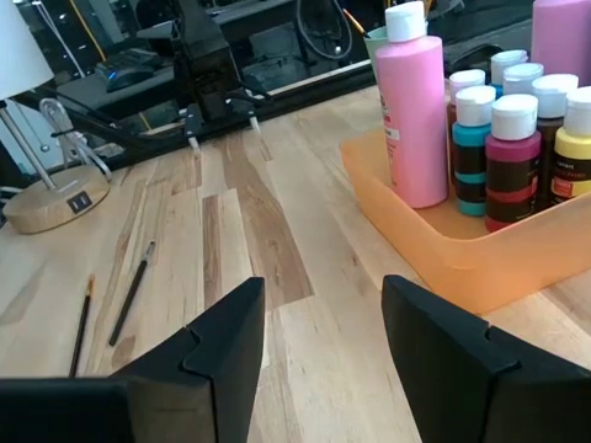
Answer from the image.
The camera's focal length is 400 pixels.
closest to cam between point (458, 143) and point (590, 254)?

point (590, 254)

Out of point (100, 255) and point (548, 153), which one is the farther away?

point (100, 255)

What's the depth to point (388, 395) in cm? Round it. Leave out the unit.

22

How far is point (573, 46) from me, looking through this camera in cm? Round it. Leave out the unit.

30

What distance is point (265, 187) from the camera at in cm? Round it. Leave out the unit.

47

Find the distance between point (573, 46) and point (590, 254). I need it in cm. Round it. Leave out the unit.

16

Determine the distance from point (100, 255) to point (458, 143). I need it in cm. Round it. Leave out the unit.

38

